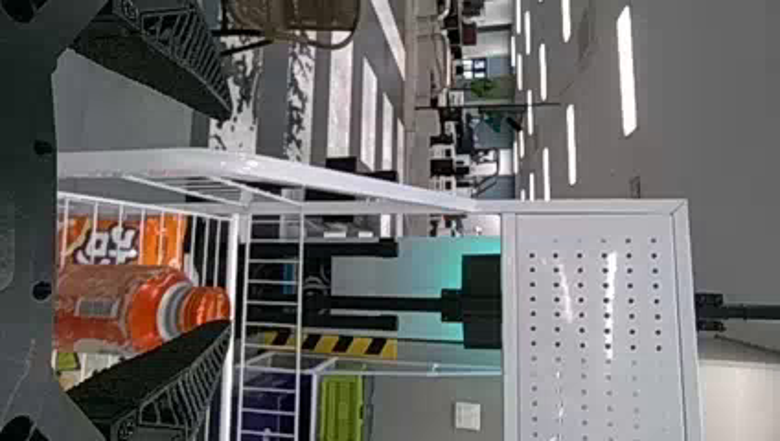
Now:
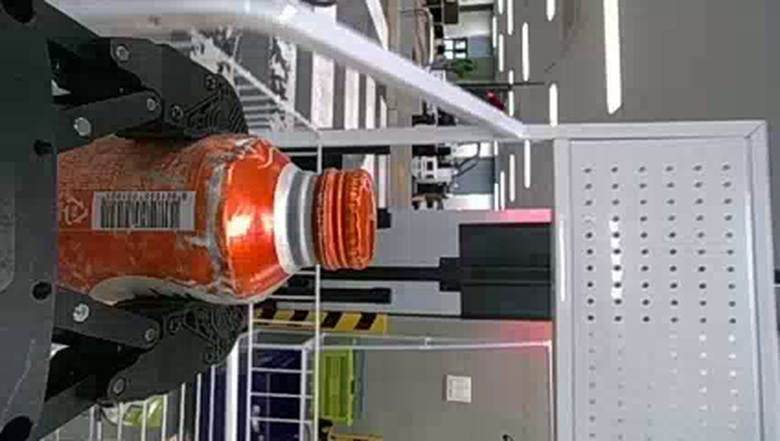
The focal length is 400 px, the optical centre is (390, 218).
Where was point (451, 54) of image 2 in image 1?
[470, 73]
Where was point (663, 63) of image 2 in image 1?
[676, 87]
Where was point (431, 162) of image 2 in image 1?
[449, 182]
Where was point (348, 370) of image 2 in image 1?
[357, 395]
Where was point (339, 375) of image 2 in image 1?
[348, 400]
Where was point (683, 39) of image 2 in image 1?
[695, 64]
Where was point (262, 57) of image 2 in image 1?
[280, 90]
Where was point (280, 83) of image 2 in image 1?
[297, 114]
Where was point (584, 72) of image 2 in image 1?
[599, 94]
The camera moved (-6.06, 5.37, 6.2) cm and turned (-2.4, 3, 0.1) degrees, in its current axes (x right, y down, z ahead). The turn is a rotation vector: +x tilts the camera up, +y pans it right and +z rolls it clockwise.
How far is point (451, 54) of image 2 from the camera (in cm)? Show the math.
In image 1: (470, 73)
Lens distortion: small
With the camera's turn undone = (470, 73) rotated by (2.4, -3, -0.1) degrees = (449, 55)
Parallax in x = 449 - 451 = -2 px, too small to triangulate
Depth by eye ≈ 1007.4 cm
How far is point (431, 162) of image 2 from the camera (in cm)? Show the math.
In image 1: (449, 182)
Lens distortion: small
With the camera's turn undone = (449, 182) rotated by (2.4, -3, -0.1) degrees = (428, 165)
Parallax in x = 428 - 431 = -3 px, too small to triangulate
Depth by eye ≈ 863.2 cm
